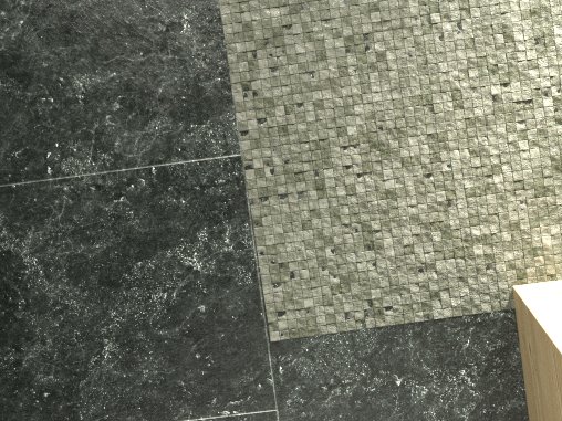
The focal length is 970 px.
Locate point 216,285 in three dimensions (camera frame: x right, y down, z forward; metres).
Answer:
(-0.14, 0.16, 2.07)

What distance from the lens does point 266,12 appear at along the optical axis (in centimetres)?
199

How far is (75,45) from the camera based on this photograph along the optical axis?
2.04 meters

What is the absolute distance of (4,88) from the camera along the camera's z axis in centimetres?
206

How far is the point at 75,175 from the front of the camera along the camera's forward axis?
2.07 metres

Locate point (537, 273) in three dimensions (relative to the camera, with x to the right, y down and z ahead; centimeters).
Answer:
(53, 13, 200)

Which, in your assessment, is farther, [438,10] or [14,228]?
[14,228]

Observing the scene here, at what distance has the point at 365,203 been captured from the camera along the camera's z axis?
2.02 meters

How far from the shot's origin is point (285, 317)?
6.77 feet

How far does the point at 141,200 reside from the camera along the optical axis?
207 cm

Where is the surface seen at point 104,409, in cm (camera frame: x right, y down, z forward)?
(-38, 42, 213)

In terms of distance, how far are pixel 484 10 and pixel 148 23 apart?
2.29ft

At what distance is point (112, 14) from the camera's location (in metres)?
2.02

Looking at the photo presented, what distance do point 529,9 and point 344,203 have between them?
1.82ft

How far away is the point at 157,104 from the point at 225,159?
0.18 meters

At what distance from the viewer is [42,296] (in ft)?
6.92

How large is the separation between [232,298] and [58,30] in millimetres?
673

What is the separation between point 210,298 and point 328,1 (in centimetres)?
67

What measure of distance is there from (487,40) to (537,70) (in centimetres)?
12
